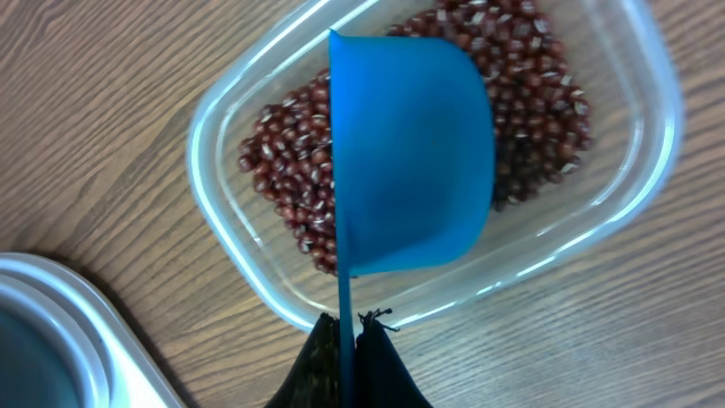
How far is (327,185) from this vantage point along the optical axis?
161 millimetres

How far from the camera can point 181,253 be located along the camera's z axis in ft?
0.775

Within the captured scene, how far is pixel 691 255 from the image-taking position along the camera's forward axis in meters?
0.184

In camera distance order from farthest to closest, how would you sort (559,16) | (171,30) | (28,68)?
(28,68)
(171,30)
(559,16)

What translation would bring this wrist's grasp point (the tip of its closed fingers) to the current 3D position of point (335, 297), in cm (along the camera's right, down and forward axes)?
(-1.4, 2.4, 13.1)

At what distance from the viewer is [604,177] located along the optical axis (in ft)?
0.599

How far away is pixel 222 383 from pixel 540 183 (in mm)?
245

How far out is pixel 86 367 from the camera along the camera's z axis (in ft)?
0.740

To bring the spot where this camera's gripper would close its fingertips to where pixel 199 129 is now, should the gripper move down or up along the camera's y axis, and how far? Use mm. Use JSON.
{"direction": "up", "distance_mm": 61}

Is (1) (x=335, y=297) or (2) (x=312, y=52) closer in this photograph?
(2) (x=312, y=52)

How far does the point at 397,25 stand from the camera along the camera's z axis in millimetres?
150

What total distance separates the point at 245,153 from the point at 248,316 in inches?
5.16

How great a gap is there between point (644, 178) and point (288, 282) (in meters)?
0.185

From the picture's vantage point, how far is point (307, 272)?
8.84 inches

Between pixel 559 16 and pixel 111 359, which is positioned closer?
pixel 559 16

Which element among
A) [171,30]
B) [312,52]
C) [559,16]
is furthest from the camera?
[171,30]

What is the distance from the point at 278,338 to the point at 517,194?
0.175 metres

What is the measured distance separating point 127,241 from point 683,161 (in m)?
0.319

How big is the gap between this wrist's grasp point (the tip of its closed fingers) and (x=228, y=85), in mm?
95

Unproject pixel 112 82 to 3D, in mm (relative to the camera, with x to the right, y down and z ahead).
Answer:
(-145, -70, 213)

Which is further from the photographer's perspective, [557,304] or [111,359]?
[111,359]

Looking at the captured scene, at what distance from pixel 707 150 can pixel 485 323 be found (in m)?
0.138

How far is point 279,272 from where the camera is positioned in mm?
227

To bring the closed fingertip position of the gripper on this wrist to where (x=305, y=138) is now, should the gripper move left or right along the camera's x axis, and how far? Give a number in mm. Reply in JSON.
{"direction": "left", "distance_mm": 23}

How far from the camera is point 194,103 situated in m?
0.208

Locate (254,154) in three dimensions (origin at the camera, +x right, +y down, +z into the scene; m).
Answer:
(-0.045, -0.020, 0.157)

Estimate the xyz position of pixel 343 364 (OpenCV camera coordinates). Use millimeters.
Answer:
(-3, 30, 67)
